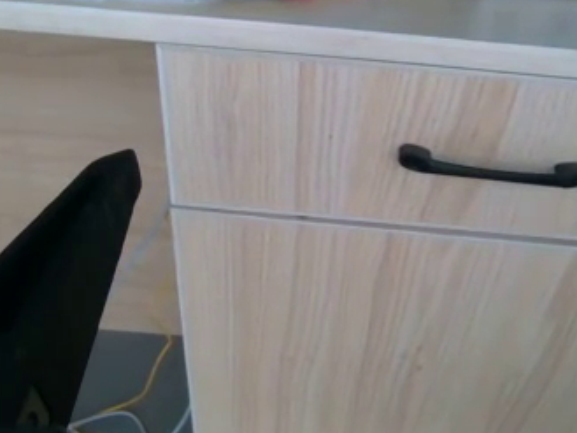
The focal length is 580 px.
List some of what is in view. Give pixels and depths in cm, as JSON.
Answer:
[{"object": "drawers", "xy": [500, 144], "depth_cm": 38.0}]

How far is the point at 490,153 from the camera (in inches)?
15.20

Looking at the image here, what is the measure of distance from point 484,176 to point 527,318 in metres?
0.181

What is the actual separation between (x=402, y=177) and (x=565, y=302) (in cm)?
19.7

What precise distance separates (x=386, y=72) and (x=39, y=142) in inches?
31.59

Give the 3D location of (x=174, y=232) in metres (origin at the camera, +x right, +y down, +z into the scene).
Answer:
(-0.089, 0.013, 0.458)

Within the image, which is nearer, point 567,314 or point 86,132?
point 567,314

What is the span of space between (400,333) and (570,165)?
0.703 ft

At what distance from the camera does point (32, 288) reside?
0.088 m

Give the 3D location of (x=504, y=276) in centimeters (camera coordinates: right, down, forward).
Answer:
(17.5, 4.9, 46.2)

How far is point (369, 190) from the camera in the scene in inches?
16.32

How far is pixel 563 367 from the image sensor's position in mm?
532

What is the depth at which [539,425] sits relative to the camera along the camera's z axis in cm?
58.9

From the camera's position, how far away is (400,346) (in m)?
0.526

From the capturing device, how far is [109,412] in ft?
3.804

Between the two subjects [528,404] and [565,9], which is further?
[528,404]

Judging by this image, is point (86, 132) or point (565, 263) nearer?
point (565, 263)

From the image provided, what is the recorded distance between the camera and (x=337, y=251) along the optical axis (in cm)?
45.7
